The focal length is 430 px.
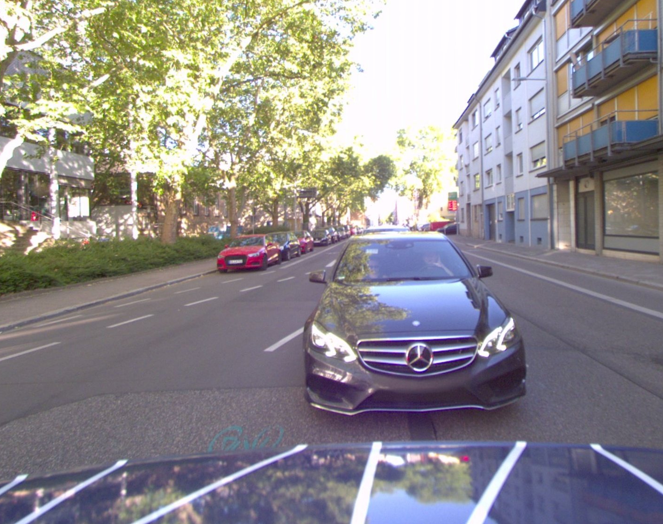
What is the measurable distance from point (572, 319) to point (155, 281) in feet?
42.3

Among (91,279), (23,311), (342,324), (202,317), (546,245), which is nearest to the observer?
(342,324)

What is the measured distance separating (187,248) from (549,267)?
1540 cm

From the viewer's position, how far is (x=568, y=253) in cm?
1841

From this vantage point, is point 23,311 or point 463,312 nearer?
point 463,312

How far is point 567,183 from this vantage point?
19346mm

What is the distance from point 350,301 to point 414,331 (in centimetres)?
121

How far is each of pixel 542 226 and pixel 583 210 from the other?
4.63 m

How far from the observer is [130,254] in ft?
53.1

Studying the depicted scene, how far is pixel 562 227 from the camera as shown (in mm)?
19600

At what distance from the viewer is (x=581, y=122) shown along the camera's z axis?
16.9 metres

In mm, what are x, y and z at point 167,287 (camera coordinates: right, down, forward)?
(-4914, 737, 13871)

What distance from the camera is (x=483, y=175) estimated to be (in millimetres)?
34568

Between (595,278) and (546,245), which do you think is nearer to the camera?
(595,278)

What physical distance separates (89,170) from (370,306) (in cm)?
3488

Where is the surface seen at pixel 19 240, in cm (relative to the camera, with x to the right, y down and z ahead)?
(-1332, -101, 2022)

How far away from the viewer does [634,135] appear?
1176 centimetres

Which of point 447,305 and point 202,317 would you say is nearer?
point 447,305

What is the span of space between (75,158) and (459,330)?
114 feet

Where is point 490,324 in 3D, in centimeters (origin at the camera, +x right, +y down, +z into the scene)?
(135, 52, 344)

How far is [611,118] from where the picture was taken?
14.5 metres

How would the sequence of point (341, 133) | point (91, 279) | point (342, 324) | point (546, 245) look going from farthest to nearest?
point (341, 133) → point (546, 245) → point (91, 279) → point (342, 324)

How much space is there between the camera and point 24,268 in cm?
1194
